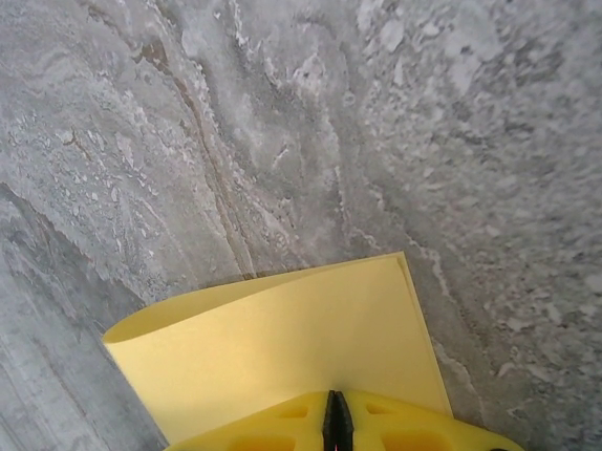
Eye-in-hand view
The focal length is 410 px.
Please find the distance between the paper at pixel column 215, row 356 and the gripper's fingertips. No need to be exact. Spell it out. four centimetres
